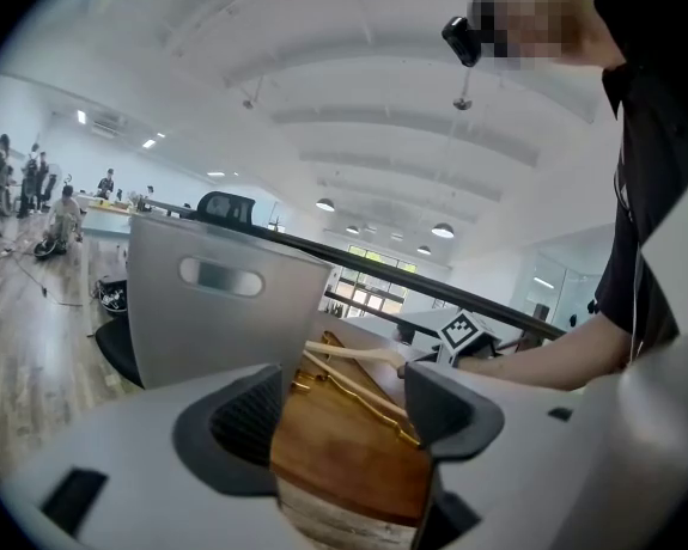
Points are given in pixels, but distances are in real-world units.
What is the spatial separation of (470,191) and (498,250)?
1.51 meters

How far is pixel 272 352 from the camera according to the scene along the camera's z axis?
20.6 centimetres

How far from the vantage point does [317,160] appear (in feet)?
14.98

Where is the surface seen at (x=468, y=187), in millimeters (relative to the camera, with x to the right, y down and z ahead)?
(2924, -2073, 3537)

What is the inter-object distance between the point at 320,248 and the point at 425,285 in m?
0.55

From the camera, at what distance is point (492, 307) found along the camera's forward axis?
0.66m

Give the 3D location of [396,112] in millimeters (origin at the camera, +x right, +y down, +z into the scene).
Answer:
(920, -2815, 2459)

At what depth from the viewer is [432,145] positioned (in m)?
2.85

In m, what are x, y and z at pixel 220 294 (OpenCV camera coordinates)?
(-0.125, 0.020, 0.162)

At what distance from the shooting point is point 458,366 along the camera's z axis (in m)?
0.25

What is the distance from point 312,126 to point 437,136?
261.7cm

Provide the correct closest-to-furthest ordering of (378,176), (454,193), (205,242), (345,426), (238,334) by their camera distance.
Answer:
(205,242) < (238,334) < (345,426) < (454,193) < (378,176)

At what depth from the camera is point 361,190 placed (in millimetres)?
5455

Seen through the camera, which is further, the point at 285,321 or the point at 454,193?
the point at 454,193

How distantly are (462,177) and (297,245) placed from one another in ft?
14.26

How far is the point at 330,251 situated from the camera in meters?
0.91

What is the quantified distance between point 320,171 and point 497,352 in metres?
6.08

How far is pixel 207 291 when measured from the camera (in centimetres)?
15.7

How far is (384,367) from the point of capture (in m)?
0.47

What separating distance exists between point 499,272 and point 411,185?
10.042 ft

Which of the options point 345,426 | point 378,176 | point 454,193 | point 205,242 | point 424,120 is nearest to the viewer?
point 205,242

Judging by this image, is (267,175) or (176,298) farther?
(267,175)

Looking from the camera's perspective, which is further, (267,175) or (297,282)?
(267,175)
